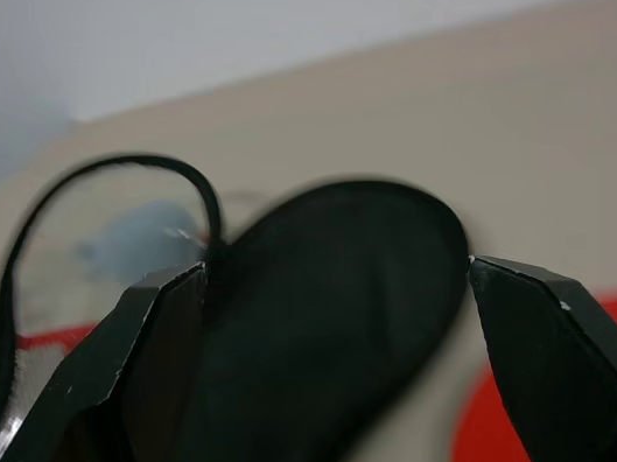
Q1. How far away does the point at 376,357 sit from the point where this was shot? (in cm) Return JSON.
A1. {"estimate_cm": 20.2}

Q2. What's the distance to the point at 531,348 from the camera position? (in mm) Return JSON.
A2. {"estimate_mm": 80}

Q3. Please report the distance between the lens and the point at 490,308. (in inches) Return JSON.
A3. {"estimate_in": 3.8}

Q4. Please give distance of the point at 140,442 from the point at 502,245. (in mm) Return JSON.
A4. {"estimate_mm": 212}

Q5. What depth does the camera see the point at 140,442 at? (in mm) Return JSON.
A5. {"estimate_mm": 63}

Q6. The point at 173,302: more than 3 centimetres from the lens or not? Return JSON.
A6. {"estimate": true}

